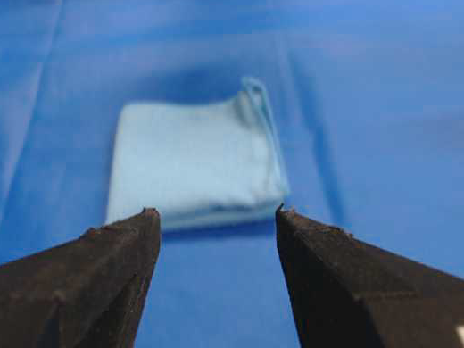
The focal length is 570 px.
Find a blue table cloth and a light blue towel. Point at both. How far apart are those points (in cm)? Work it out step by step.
Blue table cloth: at (386, 82), depth ≈ 55.8 cm
Light blue towel: at (203, 164), depth ≈ 49.9 cm
Difference in the image plane ≈ 19.8 cm
Depth difference = 55.8 - 49.9 = 5.9 cm
Total distance = √(difference in the image plane² + depth difference²) = √(19.8² + 5.9²) = 20.7 cm
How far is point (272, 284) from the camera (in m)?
0.411
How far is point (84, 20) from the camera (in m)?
0.704
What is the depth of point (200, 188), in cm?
47.7
